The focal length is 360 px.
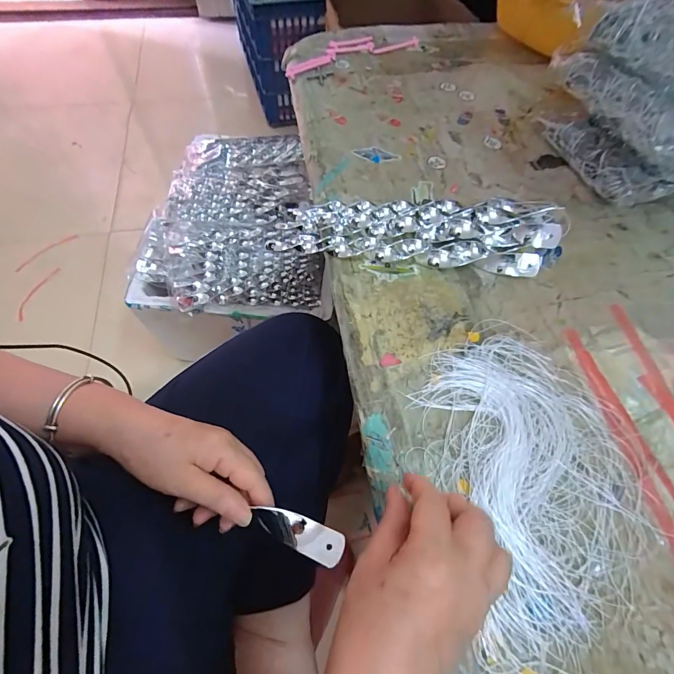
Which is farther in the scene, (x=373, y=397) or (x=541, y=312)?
(x=541, y=312)

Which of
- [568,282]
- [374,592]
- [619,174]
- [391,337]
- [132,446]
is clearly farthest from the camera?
[619,174]

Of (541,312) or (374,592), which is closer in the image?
(374,592)

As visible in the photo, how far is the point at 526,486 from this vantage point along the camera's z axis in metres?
0.291

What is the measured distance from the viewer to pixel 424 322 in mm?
370

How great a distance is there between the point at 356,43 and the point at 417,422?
0.659 meters

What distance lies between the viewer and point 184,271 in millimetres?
762

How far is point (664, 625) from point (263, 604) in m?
0.323

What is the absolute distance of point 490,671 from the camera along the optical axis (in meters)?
0.239

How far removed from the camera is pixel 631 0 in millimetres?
338

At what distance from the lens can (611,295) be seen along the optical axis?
396mm

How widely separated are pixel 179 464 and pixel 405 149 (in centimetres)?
47.4

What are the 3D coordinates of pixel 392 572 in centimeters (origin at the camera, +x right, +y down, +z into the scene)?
(2.9, 12.4, 19.2)

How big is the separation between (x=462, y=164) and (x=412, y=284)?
0.218 metres

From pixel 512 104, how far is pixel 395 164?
0.251 m

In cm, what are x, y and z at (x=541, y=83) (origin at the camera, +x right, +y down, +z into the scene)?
(34.2, -42.5, 60.6)

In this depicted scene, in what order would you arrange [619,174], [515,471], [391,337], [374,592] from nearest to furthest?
[374,592], [515,471], [391,337], [619,174]

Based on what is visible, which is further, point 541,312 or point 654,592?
point 541,312

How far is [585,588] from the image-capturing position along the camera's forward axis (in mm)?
262

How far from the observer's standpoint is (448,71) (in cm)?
61.3

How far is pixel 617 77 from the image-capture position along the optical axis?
0.380 meters

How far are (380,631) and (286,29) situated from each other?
173.5 cm

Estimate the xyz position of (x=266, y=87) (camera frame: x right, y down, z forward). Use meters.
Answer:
(-0.289, -1.018, 1.480)
